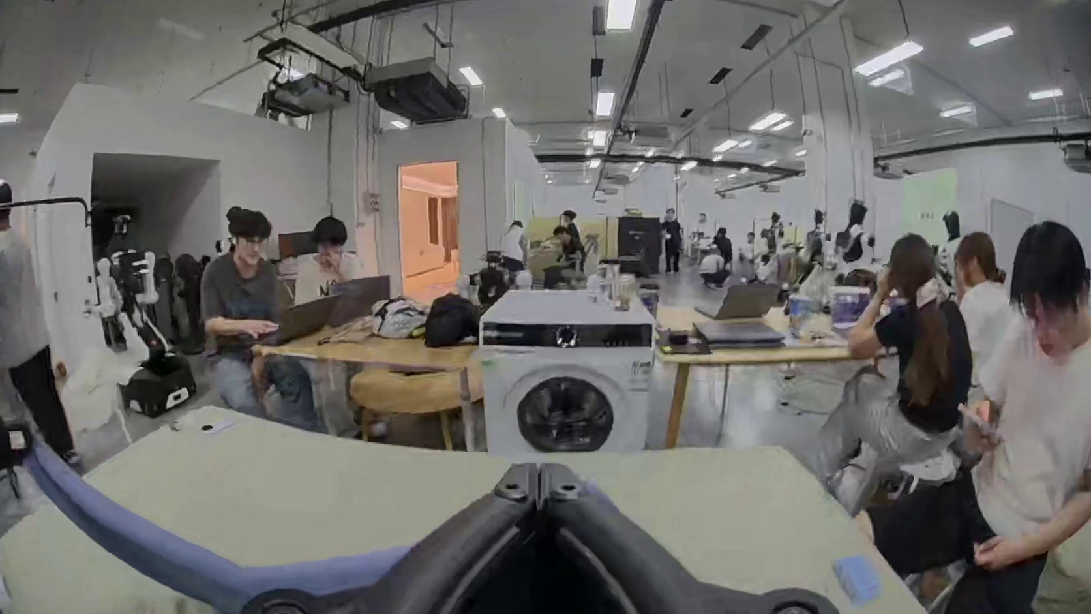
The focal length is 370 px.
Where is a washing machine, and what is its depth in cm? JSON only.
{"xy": [567, 363], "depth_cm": 121.3}
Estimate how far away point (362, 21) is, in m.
4.42
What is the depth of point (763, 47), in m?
5.33
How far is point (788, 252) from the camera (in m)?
5.06
